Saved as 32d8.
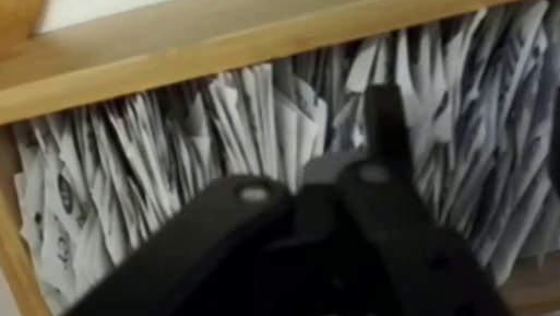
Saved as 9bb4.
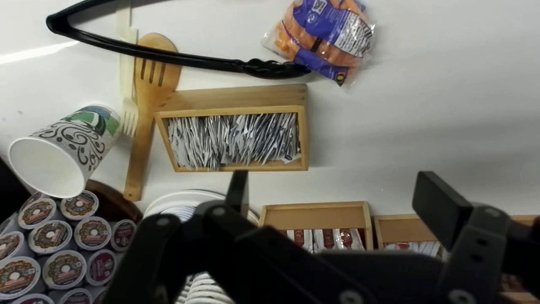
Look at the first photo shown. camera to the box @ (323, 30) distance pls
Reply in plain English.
About 17.7 cm.
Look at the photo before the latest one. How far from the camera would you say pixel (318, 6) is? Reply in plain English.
I'd estimate 18.1 cm.
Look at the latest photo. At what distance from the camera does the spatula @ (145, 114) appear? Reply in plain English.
The depth is 42.5 cm.
